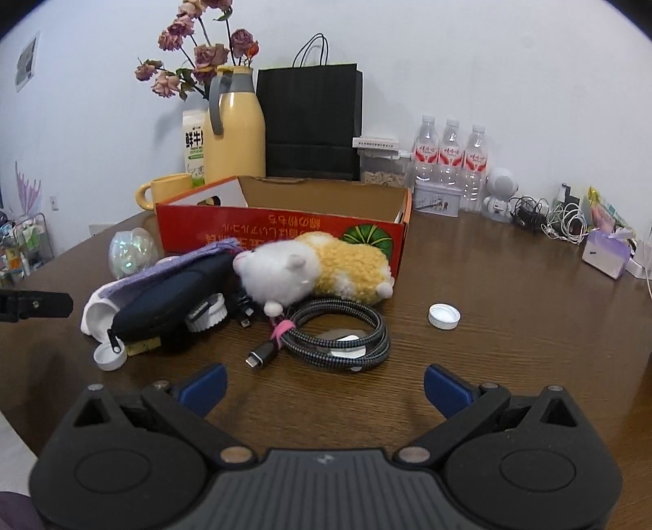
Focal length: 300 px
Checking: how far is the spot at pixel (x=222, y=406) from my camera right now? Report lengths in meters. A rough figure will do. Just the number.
0.18
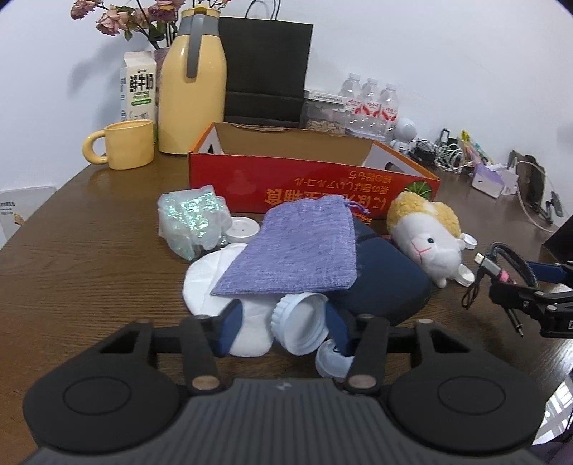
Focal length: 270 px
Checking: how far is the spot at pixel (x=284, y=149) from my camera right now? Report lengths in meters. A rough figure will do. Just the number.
0.50
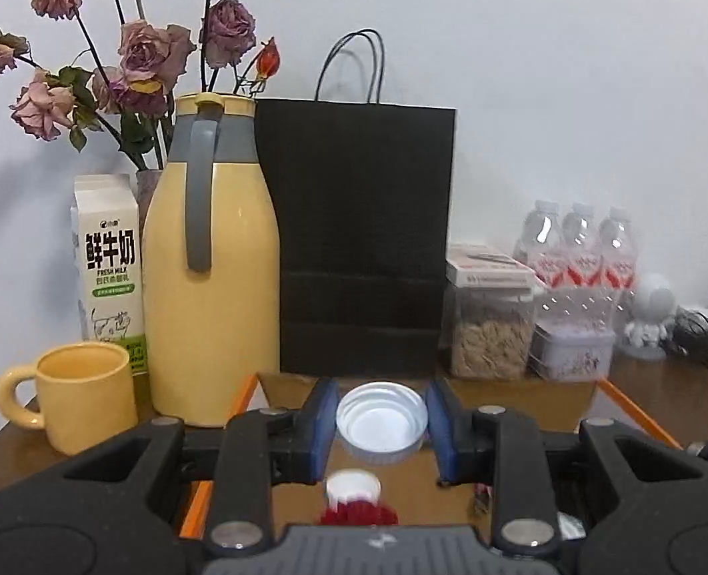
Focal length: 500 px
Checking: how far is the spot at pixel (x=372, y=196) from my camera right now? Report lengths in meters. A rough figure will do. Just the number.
0.57
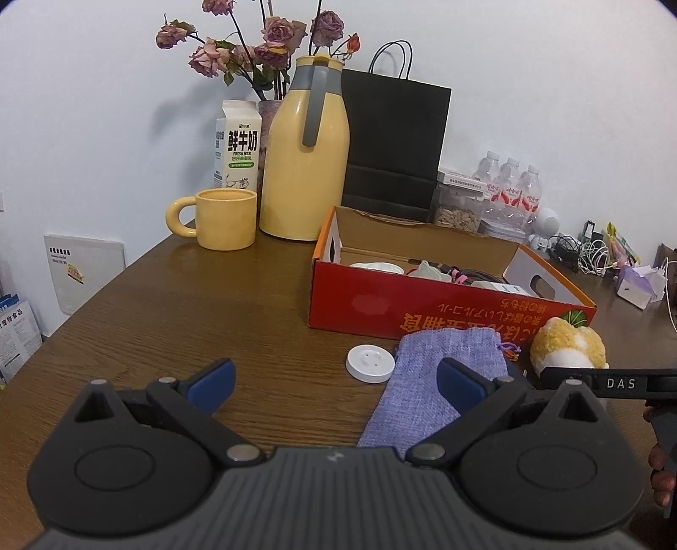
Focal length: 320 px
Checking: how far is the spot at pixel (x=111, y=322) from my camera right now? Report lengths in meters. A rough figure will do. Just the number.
0.25
